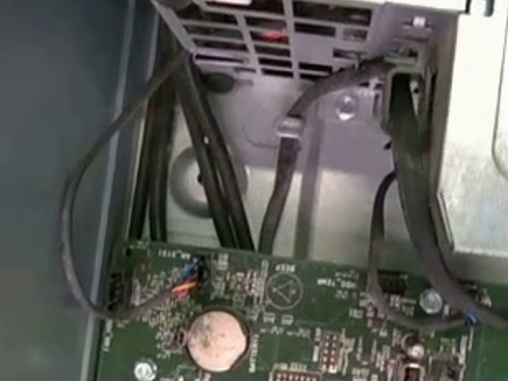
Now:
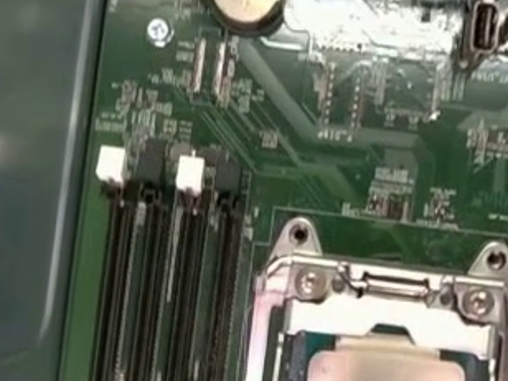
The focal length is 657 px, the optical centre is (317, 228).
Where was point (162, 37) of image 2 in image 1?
[147, 375]
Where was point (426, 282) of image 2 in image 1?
out of view
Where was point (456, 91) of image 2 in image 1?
out of view
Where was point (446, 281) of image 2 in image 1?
out of view
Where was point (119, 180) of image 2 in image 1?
out of view
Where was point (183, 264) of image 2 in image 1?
out of view
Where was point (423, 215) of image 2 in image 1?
out of view
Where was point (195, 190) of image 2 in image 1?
out of view
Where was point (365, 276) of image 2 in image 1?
out of view
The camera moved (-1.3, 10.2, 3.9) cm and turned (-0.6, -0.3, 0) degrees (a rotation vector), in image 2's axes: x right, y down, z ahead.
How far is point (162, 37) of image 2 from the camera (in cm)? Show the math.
Same point in image 1: (147, 375)
Lens distortion: small
Corrected for the turn = (147, 375) rotated by (0.6, 0.3, 0) degrees = (151, 368)
Disparity in y = 368 − 37 = 331 px
Pixels from centre = 368 − 228 = 140 px
Depth = (focal length × move down − pixels from centre × move ahead) ÷ disparity = (657 × 10.2 − 140 × 3.9) ÷ 331 = (6701.4 − 546) ÷ 331 = 6155.4 ÷ 331 = 18.6 cm
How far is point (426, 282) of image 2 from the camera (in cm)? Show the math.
Same point in image 1: out of view, so can't triangulate
Estimated depth ≈ 17.9 cm
